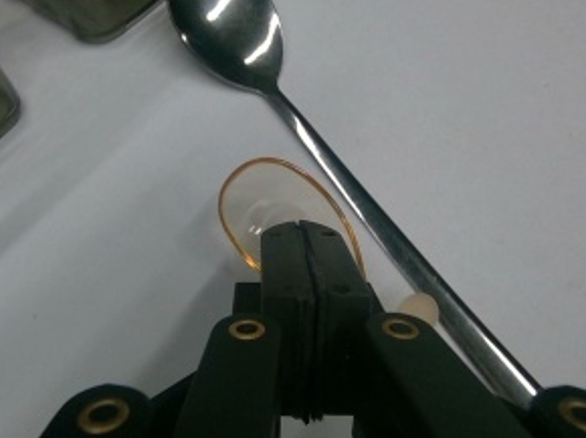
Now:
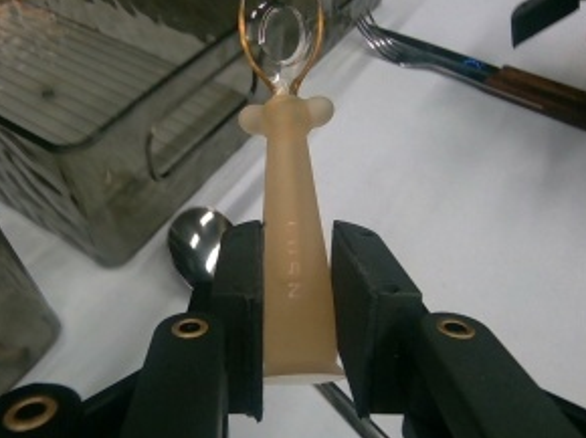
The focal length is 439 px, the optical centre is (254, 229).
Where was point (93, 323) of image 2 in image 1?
[66, 105]
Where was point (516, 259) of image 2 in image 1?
out of view
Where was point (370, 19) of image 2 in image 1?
out of view
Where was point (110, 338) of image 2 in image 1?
[86, 122]
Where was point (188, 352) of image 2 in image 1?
on the gripper
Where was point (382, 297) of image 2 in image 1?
on the gripper
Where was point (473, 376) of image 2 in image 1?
on the gripper
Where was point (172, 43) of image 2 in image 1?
out of view
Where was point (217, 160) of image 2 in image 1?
out of view
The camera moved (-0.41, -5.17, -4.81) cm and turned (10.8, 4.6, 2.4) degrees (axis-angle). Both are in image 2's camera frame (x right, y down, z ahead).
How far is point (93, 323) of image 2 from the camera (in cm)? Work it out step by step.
In image 1: (66, 105)
Lens distortion: small
With the camera's turn undone = (66, 105) rotated by (-10.8, -4.6, -2.4) degrees = (26, 196)
Shift in y = 196 - 323 = -127 px
Pixels from centre = 196 - 229 = -33 px
Depth = (focal length * move down - pixels from centre * move ahead) / shift = (439 * (-5.17) - (-33) * (-4.81)) / (-127) = (-2269.63 - 158.73) / (-127) = -2428.36 / (-127) = 19.1 cm
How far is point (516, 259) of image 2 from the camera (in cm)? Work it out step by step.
In image 1: out of view, so can't triangulate
Estimated depth ≈ 22.2 cm
